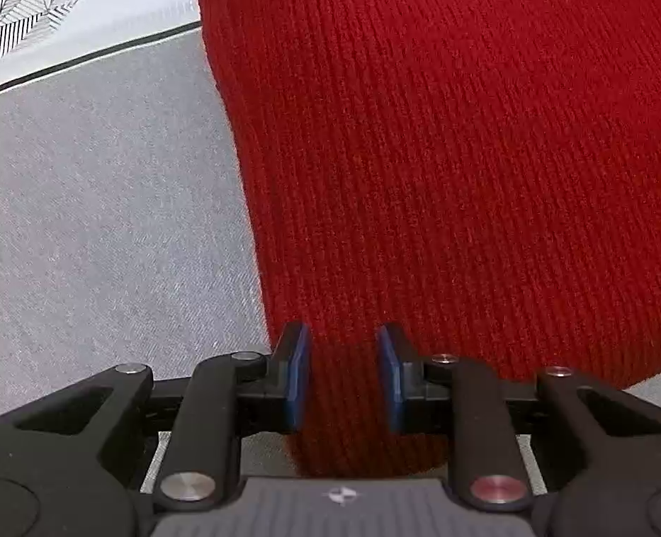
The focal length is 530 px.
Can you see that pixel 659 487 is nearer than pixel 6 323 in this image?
Yes

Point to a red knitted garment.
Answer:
(539, 101)

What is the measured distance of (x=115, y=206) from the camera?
237 mm

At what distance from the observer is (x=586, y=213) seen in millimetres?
165

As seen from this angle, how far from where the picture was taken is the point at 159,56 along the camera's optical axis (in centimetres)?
25.3

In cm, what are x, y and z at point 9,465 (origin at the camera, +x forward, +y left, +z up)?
(6.2, 4.6, -3.0)

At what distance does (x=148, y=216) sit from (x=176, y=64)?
0.083 m

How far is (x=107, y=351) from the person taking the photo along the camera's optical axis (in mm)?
223

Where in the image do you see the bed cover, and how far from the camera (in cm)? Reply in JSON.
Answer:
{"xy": [6, 215], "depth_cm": 23.6}

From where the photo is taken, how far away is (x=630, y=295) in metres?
0.161

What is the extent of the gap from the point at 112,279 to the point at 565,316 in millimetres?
190

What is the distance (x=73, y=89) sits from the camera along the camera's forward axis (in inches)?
9.83

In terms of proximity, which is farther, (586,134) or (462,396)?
(586,134)

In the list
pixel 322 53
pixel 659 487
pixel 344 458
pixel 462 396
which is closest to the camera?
pixel 659 487

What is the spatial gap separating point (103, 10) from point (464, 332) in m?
0.262

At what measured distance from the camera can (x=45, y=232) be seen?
234 millimetres

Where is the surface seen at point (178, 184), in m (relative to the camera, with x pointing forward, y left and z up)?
(0.239, 0.072, 0.038)

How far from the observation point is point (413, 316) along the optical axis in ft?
0.534

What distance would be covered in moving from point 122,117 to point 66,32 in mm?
77
